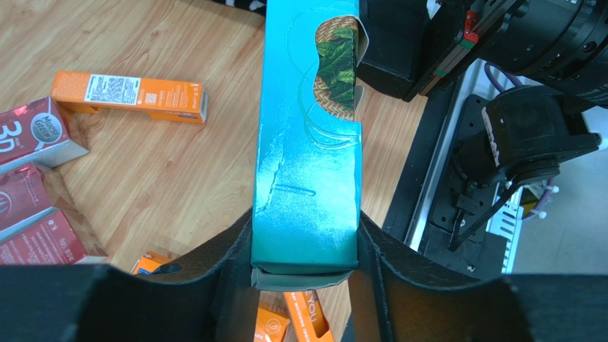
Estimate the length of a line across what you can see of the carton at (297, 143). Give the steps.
Real span ~ 4.0 cm
Endpoints: (258, 142), (362, 147)
Span in the image = sqrt((362 - 258)**2 + (147 - 142)**2) = 104 px
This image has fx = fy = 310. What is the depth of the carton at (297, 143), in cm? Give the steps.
Distance = focal length * real span / span in the image = 310 * 4.0 / 104 = 11.9 cm
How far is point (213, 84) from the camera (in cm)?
39.5
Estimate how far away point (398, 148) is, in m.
0.403
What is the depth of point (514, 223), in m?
0.390
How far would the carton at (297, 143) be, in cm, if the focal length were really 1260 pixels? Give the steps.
Distance = focal length * real span / span in the image = 1260 * 4.0 / 104 = 48.5 cm
